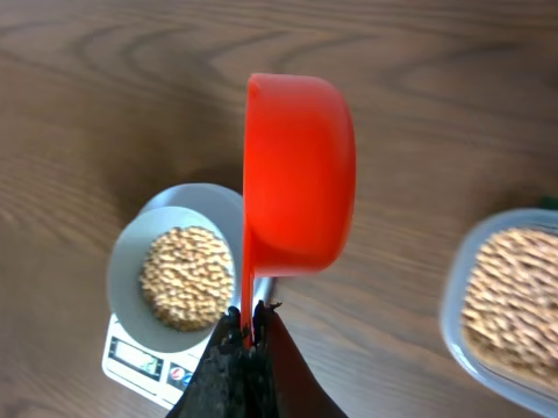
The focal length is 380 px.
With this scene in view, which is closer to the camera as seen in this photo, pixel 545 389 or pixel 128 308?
pixel 545 389

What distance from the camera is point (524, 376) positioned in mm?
257

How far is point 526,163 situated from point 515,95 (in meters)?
0.057

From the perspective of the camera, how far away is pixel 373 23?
370 millimetres

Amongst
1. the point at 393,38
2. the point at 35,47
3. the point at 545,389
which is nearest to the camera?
the point at 545,389

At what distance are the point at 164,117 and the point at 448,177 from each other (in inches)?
11.66

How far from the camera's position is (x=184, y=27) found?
1.413 ft

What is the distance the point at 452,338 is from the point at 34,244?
1.523ft

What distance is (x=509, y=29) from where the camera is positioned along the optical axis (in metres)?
0.338

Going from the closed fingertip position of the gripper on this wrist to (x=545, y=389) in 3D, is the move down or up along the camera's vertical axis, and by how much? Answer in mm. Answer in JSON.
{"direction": "down", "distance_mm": 79}

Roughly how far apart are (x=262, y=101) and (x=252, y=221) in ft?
0.100

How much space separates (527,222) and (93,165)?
1.406 ft

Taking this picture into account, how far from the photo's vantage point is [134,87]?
1.437 feet

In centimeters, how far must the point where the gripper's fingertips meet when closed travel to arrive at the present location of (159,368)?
31.1

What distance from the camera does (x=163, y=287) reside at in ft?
1.085

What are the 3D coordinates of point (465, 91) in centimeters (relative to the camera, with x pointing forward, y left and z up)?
(34.0, -15.9, 10.1)

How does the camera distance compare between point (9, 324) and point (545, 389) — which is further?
point (9, 324)

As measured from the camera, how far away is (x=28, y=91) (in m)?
0.488

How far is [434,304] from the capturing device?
0.323 metres

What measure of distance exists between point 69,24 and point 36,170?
20.6 centimetres

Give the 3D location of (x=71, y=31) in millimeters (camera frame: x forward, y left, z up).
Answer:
(481, 282, 242)

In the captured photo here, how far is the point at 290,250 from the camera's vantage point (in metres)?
0.097

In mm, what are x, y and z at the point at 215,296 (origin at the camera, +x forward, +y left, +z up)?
(324, 56, -76)

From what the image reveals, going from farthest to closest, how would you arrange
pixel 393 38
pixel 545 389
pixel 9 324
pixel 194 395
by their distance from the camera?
pixel 9 324 > pixel 393 38 > pixel 545 389 > pixel 194 395

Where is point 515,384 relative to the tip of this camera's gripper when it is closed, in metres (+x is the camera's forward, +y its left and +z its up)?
(0.157, -0.157, -0.075)

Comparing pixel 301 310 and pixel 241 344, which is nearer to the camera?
pixel 241 344

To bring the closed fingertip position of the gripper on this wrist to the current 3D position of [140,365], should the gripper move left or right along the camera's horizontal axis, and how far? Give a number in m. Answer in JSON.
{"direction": "left", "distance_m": 0.129}
